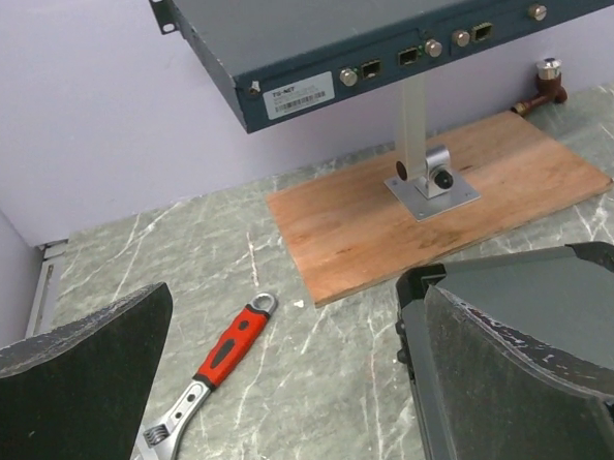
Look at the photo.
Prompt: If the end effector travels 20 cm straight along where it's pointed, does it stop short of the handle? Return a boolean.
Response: false

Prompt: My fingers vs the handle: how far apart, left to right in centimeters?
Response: 8.6 cm left

